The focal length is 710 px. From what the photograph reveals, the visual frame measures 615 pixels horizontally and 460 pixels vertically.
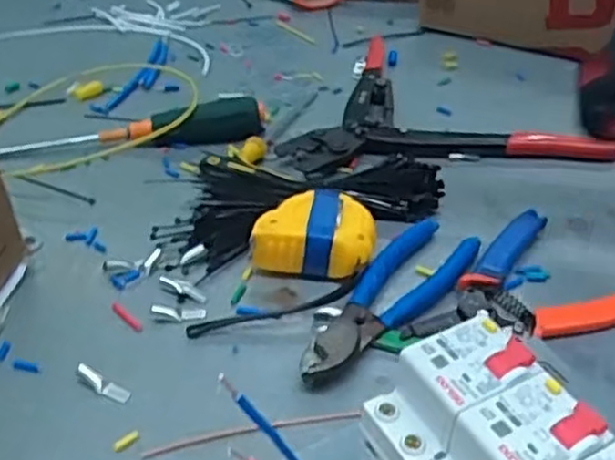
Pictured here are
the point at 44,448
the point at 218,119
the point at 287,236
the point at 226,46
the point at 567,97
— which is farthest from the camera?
the point at 226,46

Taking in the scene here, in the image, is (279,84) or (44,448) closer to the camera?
(44,448)

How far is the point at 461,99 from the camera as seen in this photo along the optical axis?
2.158 feet

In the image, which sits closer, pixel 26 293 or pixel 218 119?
pixel 26 293

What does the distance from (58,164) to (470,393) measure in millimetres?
410

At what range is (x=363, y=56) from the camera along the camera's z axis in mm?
733

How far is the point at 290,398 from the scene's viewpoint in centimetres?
37.2

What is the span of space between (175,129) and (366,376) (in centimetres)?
29.7

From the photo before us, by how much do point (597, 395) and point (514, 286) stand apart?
9.3cm

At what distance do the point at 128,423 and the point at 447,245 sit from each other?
0.786 feet

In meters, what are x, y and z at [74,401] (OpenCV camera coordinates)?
(-0.122, 0.090, 0.373)

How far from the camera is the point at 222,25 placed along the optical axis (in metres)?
0.819

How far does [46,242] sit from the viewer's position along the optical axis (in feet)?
1.572

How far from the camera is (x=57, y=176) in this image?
0.550m

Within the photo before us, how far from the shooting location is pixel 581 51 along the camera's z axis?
0.725 m

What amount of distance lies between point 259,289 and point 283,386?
80mm

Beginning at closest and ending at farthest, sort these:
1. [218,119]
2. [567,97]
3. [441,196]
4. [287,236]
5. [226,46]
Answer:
[287,236] → [441,196] → [218,119] → [567,97] → [226,46]

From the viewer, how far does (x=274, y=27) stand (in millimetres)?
810

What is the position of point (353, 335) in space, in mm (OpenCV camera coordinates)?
(26, 58, 392)

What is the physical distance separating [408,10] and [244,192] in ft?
1.524

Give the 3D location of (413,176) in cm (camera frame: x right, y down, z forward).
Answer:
(7.5, -3.8, 50.5)

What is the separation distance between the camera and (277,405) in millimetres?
368

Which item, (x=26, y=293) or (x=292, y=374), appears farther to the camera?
(x=26, y=293)
